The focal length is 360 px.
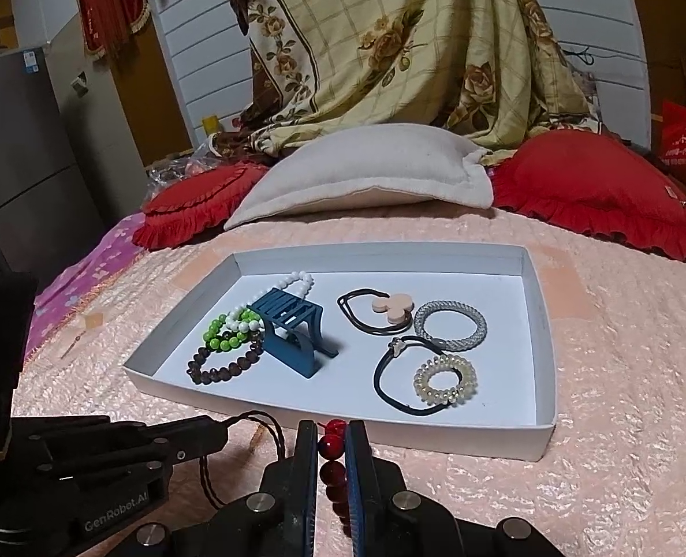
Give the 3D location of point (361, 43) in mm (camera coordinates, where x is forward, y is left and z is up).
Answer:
(892, -63, 708)

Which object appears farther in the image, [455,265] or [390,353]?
[455,265]

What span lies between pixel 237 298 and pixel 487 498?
1.073 feet

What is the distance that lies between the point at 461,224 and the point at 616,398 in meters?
0.289

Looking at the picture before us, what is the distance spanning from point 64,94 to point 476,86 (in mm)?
1941

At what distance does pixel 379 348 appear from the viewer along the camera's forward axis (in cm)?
27.3

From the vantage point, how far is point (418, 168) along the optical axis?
1.513 feet

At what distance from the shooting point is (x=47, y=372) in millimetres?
355

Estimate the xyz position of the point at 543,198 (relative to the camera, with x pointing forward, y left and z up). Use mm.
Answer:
(440, -280, 124)

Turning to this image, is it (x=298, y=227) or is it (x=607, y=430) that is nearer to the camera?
(x=607, y=430)

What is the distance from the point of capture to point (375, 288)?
348 mm

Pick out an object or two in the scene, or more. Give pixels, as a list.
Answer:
- red bead bracelet (334, 472)
- grey fridge (8, 163)

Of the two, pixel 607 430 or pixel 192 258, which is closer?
pixel 607 430

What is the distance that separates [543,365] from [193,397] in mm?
253

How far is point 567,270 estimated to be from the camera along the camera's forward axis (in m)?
0.316

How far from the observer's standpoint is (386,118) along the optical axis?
2.816 ft

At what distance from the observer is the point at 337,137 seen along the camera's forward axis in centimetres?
58.1

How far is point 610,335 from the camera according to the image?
230 mm
